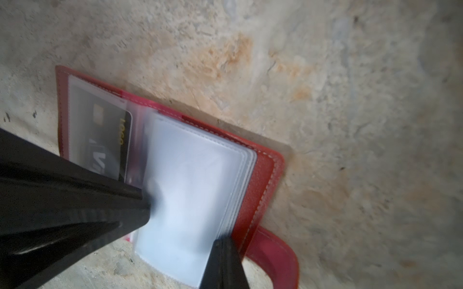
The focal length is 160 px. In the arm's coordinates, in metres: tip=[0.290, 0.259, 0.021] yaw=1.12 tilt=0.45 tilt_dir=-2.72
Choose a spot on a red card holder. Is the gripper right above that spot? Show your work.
Red card holder: at (269, 252)
Going straight down, the gripper lands at: (226, 239)
Gap right in the image ~ 0.027 m
Gap up in the image ~ 0.000 m
Image right, in the arm's axes = (cos(yaw), sin(yaw)) = (cos(1.12), sin(1.12)) = (0.436, 0.900)
Image up, in the arm's axes = (-sin(yaw), cos(yaw)) = (-0.900, 0.436)
Move = gap right * image right + gap up * image up = 0.027 * (0.436, 0.900) + 0.000 * (-0.900, 0.436) = (0.012, 0.024) m
Target = tip + move = (0.290, 0.259) + (0.012, 0.024) = (0.302, 0.283) m
Distance to move = sqrt(0.012**2 + 0.024**2) = 0.027 m
Lined up (within 0.02 m)? 0.027 >= 0.02, so no
